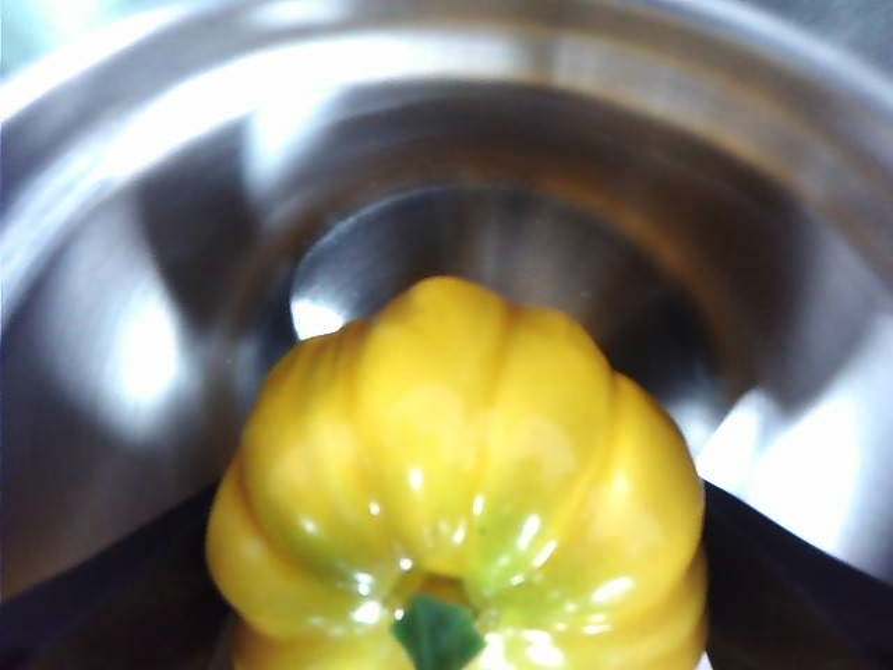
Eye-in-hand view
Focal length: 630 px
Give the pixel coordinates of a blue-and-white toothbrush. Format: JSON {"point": null}
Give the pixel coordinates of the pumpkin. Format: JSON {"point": [461, 490]}
